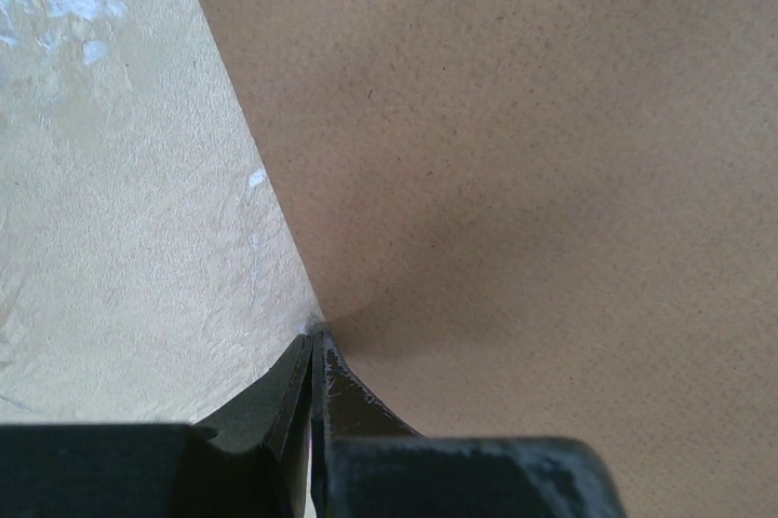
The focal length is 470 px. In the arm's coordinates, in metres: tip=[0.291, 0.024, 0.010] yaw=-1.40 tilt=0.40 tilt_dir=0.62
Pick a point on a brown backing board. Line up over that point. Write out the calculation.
Brown backing board: pixel (526, 151)
Going straight down, the gripper lands at: (316, 341)
Gap right in the picture ≈ 0.053 m
Gap up in the picture ≈ 0.064 m
Picture right, in the arm's axes = (cos(yaw), sin(yaw)) = (cos(-1.40), sin(-1.40)) = (0.170, -0.985)
Picture up, in the arm's axes = (-sin(yaw), cos(yaw)) = (0.985, 0.170)
Move = gap right × picture right + gap up × picture up = 0.053 × (0.170, -0.985) + 0.064 × (0.985, 0.170) = (0.072, -0.041) m
Target = tip + move = (0.291, 0.024) + (0.072, -0.041) = (0.363, -0.017) m
Distance to move = √(0.072² + (-0.041)²) = 0.083 m
Lined up before the move (within 0.02 m)? 0.083 ≥ 0.02, so no
